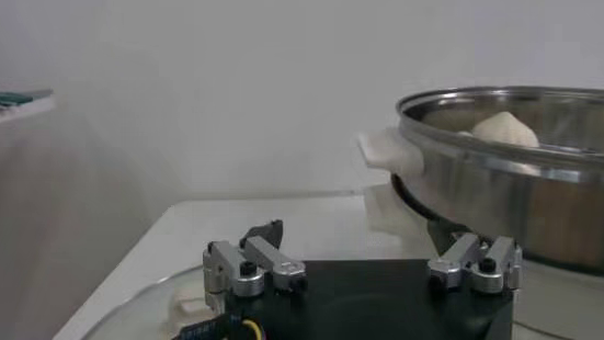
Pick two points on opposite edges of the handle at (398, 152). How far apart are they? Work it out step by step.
Actual size ≈ 4.3 cm
Opposite edges: (364, 159), (418, 148)
Apparent size = √((418 - 364)² + (159 - 148)²) = 55 px
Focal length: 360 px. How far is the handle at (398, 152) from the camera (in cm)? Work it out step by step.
Distance = focal length × actual size / apparent size = 360 × 4.3 / 55 = 28.1 cm
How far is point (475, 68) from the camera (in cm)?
62.5
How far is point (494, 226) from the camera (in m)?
0.234
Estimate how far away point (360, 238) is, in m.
0.532
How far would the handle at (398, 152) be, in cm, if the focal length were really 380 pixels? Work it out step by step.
Distance = focal length × actual size / apparent size = 380 × 4.3 / 55 = 29.7 cm
